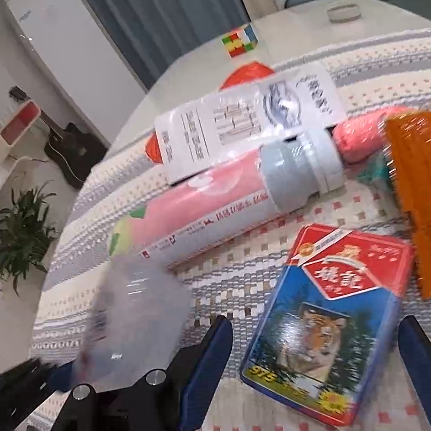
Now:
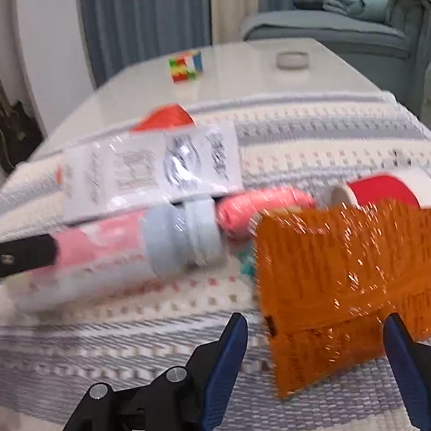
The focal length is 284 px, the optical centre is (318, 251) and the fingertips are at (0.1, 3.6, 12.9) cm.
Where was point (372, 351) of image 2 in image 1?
out of view
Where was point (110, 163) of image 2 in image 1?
[207, 118]
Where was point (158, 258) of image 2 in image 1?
[282, 192]
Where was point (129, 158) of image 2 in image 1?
[225, 111]
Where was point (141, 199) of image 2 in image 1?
[247, 146]
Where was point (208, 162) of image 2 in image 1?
[307, 100]
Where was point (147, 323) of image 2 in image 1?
[273, 256]
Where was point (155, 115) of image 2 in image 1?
[236, 76]
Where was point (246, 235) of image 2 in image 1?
[365, 154]
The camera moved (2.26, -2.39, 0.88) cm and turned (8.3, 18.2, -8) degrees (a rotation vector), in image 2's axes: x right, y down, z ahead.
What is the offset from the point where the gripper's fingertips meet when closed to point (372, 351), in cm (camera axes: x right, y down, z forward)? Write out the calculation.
Match in image 1: out of view, so can't triangulate
Estimated depth ≈ 13.2 cm
Right of the camera ≈ 2.7 cm
Down from the camera ≈ 4.9 cm
Offset = (right, down, depth) - fingertips = (2.7, 4.9, 13.2) - (0.1, 3.6, 12.9) = (2.6, 1.3, 0.3) cm
Between the fingers? maybe
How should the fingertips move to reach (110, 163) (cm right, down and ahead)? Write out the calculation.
Match in image 1: (207, 118)
Lens distortion: significant, but it mostly cancels in the depth
Corrected for the turn = (207, 118) rotated by (-8.3, -18.2, 8) degrees = (118, 124)
Shift in y = 124 - 163 = -39 px
Pixels from centre = 124 - 251 = -127 px
Depth = (focal length · move down - pixels from centre · move ahead) / shift = (284 · (-2.39) - (-127) · 0.88) / (-39) = (-678.76 - (-111.76)) / (-39) = -567 / (-39) = 14.5 cm
Right of the camera ≈ -13.9 cm
Down from the camera ≈ -5.9 cm
Offset = (right, down, depth) - fingertips = (-13.9, -5.9, 14.5) - (0.1, 3.6, 12.9) = (-14.0, -9.5, 1.6) cm
Between the fingers? no
